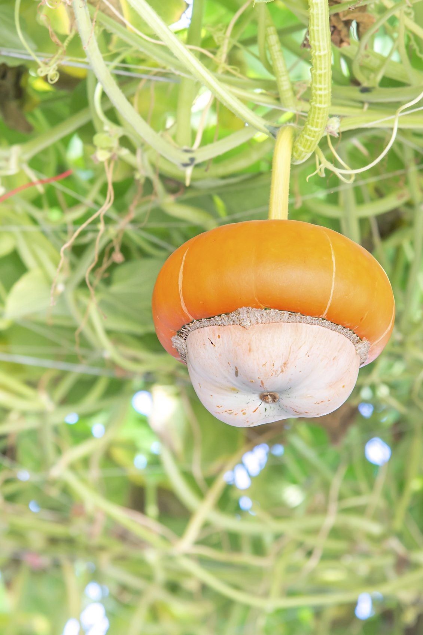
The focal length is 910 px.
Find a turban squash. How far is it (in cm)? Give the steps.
Pixel: (273, 318)
Edges: (154, 316), (393, 320)
Apparent size = √((393 - 154)² + (320 - 316)²) = 239 px
Physical size ≈ 20.0 cm
Depth = focal length · physical size / apparent size = 910 · 20.0 / 239 = 76.2 cm
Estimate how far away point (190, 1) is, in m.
1.024
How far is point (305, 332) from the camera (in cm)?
75.6
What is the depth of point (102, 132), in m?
1.101
